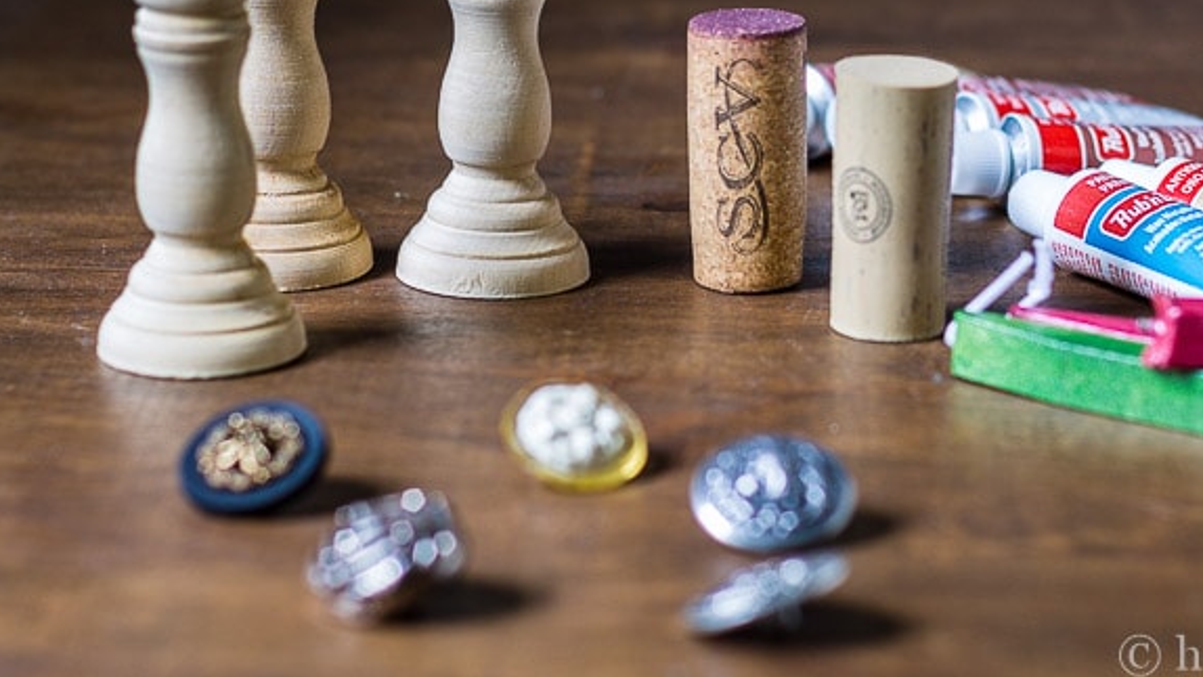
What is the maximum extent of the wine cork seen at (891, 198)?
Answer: 43 millimetres
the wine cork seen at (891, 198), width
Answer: 18 millimetres
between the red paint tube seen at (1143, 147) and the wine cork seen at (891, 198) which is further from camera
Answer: The red paint tube
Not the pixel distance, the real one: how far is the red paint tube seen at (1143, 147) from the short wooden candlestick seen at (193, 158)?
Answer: 175 millimetres
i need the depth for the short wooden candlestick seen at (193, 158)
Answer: 456 millimetres
